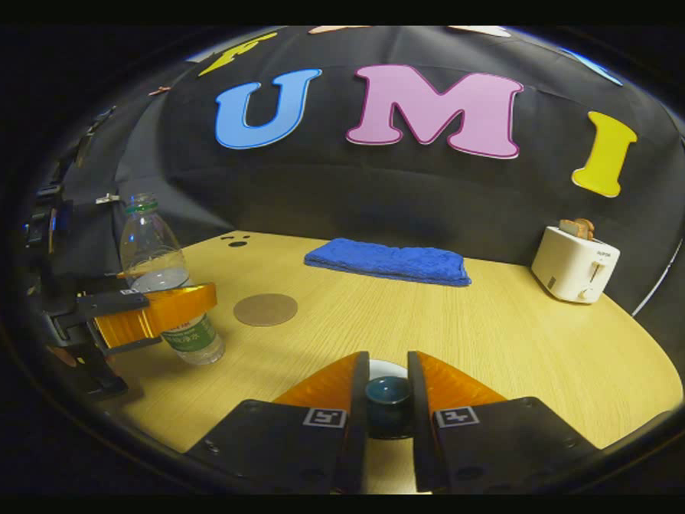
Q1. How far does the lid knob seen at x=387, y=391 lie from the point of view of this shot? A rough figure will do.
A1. ~10 cm

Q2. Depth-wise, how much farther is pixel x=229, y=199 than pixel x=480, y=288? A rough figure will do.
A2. ~30 cm

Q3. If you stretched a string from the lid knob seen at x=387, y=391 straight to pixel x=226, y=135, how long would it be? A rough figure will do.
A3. ~82 cm

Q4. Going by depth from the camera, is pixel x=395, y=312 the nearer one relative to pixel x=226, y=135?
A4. Yes

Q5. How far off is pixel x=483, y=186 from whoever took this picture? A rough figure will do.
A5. ~49 cm

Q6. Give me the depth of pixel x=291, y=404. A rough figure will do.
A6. ~8 cm

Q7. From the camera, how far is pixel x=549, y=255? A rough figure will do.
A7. ~44 cm

